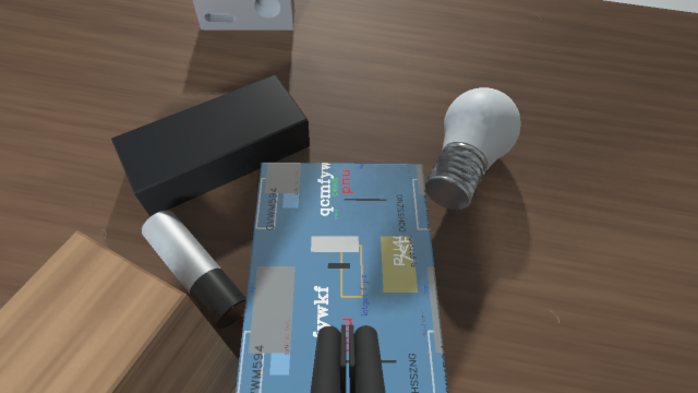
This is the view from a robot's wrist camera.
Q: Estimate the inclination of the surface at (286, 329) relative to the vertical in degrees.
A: 90°
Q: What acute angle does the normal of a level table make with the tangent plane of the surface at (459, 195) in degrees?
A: 1°
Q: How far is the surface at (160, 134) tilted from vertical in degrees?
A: 90°
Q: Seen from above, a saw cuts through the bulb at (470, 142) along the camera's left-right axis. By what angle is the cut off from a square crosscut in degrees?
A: 25°
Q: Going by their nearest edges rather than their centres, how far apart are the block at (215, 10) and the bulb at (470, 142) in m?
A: 0.13 metres
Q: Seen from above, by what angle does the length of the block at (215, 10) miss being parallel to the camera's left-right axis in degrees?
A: 2°
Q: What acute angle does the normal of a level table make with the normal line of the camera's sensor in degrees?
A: 32°
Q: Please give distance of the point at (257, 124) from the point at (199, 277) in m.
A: 0.09 metres
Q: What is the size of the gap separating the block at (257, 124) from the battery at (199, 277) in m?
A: 0.01 metres
